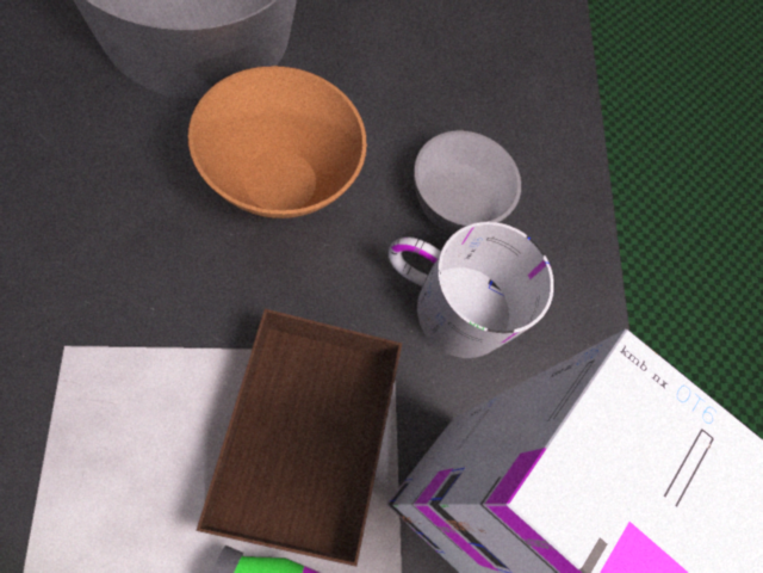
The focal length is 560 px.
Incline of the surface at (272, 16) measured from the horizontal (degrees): 85
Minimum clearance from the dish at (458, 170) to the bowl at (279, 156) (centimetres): 5.3
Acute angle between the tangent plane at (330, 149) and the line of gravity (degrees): 30
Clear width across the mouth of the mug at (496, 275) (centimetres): 8.3
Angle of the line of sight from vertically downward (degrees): 23
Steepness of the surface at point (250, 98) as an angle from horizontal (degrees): 64
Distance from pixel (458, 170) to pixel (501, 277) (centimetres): 11.5
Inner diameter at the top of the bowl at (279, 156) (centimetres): 13.0
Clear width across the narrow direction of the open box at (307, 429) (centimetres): 10.0
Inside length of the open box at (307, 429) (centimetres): 14.8
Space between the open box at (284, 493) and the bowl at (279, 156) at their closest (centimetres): 6.9
